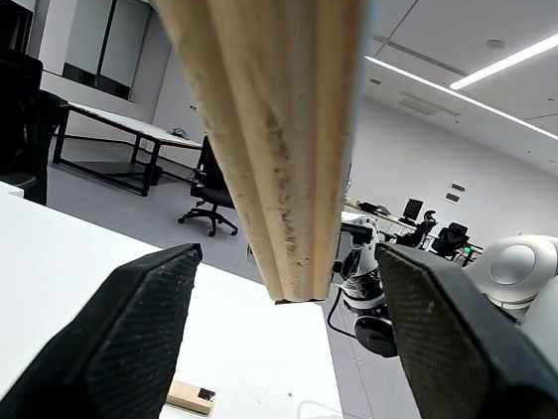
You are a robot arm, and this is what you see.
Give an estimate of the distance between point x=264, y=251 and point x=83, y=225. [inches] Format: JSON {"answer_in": 27.1}
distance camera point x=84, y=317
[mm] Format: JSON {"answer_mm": 57}
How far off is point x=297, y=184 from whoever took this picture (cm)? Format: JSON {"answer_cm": 8.2}
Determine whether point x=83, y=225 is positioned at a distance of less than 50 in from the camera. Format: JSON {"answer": true}
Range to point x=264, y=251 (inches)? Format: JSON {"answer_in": 4.5}
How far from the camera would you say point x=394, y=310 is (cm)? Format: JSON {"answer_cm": 8.5}
